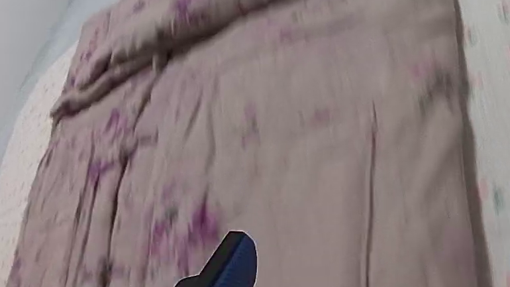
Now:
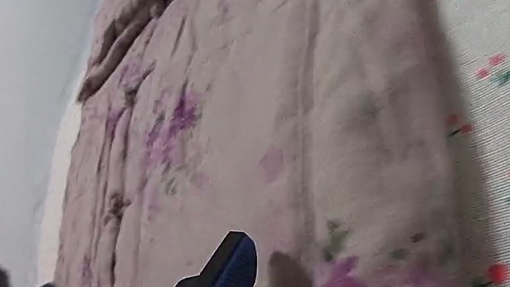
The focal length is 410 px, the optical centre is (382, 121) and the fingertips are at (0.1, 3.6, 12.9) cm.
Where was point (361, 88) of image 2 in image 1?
out of view
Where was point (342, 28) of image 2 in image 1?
[409, 233]
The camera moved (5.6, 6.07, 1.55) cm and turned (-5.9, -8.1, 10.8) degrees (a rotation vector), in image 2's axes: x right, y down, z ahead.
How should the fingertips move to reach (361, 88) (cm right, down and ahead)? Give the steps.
Match in image 1: out of view, so can't triangulate
Estimated depth ≈ 13.9 cm
Right of the camera = (x − centre x) × depth ÷ focal length = (361 − 382) × 13.9 ÷ 410 = -0.7 cm
Down from the camera = (y − centre y) × depth ÷ focal length = (88 − 121) × 13.9 ÷ 410 = -1.1 cm
From the fingertips = (right, down, depth) − fingertips = (-0.7, -1.1, 13.9) − (0.1, 3.6, 12.9) = (-0.8, -4.7, 1.0) cm
Between the fingers? no
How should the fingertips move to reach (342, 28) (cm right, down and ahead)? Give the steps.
Match in image 1: (409, 233)
Lens distortion: small
With the camera's turn undone = (409, 233) rotated by (5.9, 8.1, -10.8) degrees = (483, 178)
Shift in y = 178 − 28 = 150 px
Pixels from centre = 178 − 121 = 57 px
Depth = (focal length × move down − pixels from centre × move ahead) ÷ shift = (410 × 6.07 − 57 × 1.55) ÷ 150 = (2488.7 − 88.35) ÷ 150 = 2400.35 ÷ 150 = 16.0 cm
Right of the camera = (x − centre x) × depth ÷ focal length = (342 − 382) × 16.0 ÷ 410 = -1.6 cm
Down from the camera = (y − centre y) × depth ÷ focal length = (28 − 121) × 16.0 ÷ 410 = -3.6 cm
From the fingertips = (right, down, depth) − fingertips = (-1.6, -3.6, 16.0) − (0.1, 3.6, 12.9) = (-1.7, -7.2, 3.1) cm
Between the fingers? no
